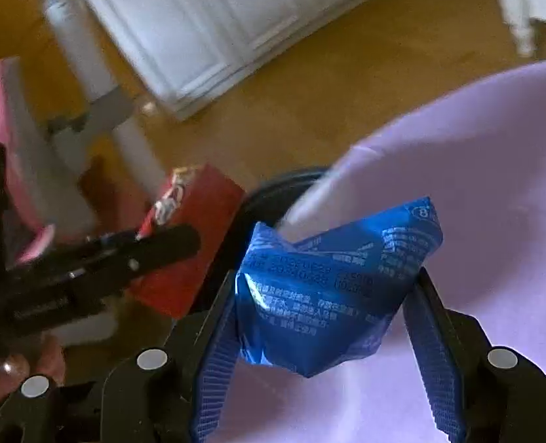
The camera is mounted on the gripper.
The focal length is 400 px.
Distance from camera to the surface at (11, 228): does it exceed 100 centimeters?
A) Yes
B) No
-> B
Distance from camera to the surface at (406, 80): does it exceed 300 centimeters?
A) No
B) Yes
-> A
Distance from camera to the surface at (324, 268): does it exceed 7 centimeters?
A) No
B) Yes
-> B
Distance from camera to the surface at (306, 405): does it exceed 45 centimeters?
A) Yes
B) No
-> B
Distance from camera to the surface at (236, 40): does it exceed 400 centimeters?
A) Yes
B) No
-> B
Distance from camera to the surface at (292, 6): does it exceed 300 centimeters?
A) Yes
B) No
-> B
